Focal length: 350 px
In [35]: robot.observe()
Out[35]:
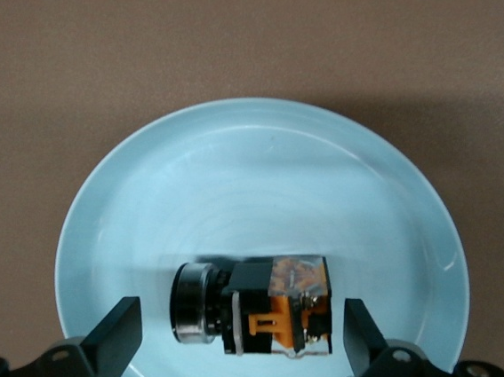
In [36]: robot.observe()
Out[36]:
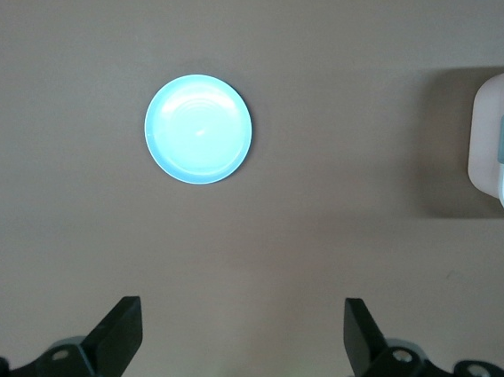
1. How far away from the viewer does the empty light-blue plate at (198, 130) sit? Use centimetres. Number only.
61
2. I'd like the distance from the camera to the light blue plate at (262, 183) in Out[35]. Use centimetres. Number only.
16
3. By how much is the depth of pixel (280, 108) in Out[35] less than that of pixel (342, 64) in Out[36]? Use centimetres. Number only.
43
